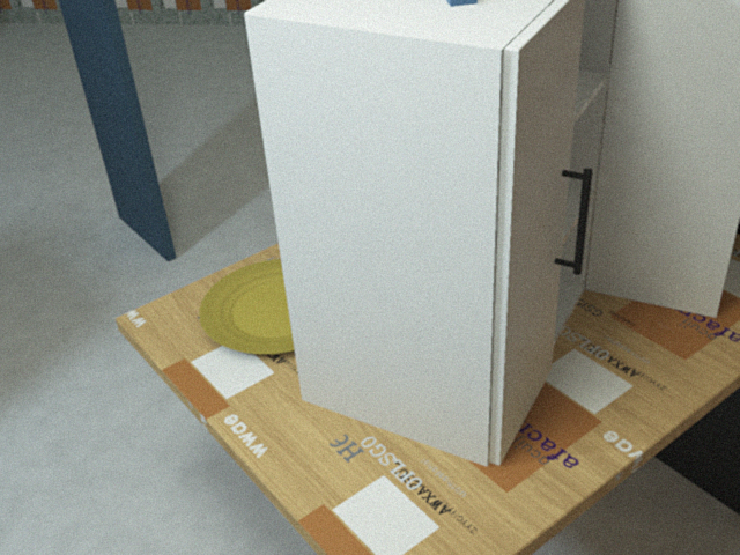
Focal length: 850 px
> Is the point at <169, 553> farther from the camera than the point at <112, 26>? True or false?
False
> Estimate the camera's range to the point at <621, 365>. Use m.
Approx. 1.23 m
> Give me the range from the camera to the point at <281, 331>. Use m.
Approx. 1.34 m
